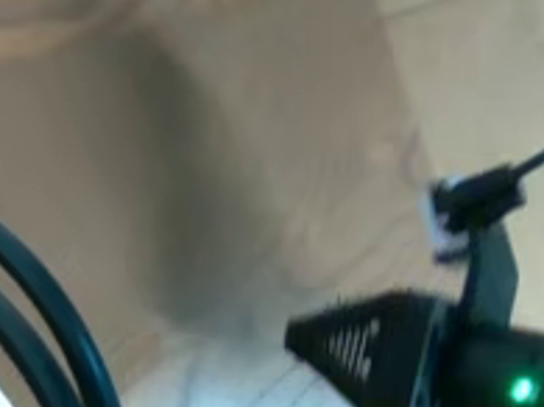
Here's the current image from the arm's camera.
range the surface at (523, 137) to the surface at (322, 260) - 14 inches
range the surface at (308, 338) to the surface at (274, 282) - 5 inches
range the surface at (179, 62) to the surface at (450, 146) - 19 inches
